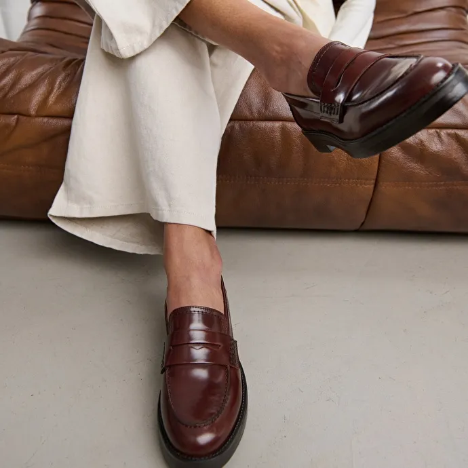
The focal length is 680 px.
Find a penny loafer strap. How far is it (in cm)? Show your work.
Pixel: (199, 349)
Opposite edges: (164, 348), (237, 349)
Size in pixels = √((237 − 164)² + (349 − 348)²) = 73 px
Real size ≈ 9.3 cm
Depth = focal length × real size / size in pixels = 680 × 9.3 / 73 = 86.6 cm
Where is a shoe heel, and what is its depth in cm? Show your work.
Pixel: (319, 142)
Opposite edges: (302, 131), (332, 150)
Size in pixels = √((332 − 302)² + (150 − 131)²) = 36 px
Real size ≈ 4.7 cm
Depth = focal length × real size / size in pixels = 680 × 4.7 / 36 = 88.8 cm
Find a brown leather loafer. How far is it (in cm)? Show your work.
Pixel: (201, 390)
Opposite edges: (200, 467), (223, 283)
Size in pixels = √((223 − 200)² + (467 − 283)²) = 185 px
Real size ≈ 22.9 cm
Depth = focal length × real size / size in pixels = 680 × 22.9 / 185 = 84.2 cm
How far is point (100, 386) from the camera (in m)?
0.915
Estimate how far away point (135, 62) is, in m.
0.921
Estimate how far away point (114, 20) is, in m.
0.895
